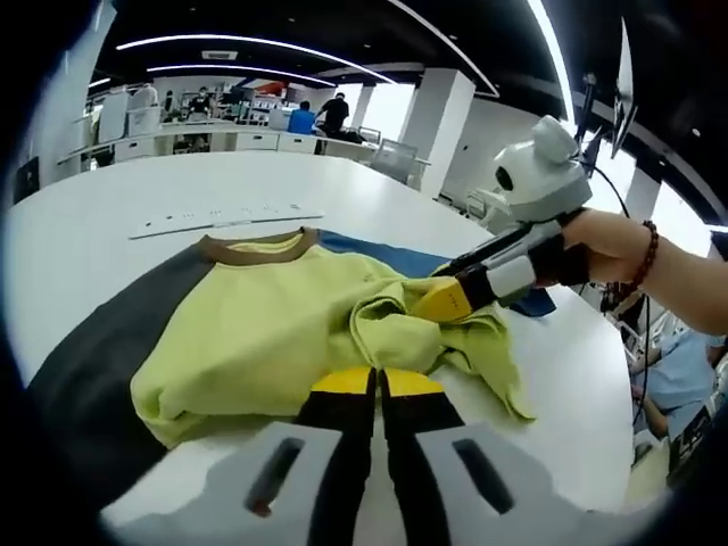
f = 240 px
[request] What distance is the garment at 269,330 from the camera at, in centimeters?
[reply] 13.9 centimeters
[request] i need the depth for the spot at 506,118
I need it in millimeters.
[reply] 3738 millimeters
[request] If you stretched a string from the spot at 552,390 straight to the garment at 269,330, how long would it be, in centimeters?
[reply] 26.2 centimeters
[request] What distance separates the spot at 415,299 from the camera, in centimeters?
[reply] 18.7 centimeters
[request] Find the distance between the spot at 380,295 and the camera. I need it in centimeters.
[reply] 17.5 centimeters
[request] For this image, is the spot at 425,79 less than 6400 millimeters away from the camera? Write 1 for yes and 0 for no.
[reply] 1
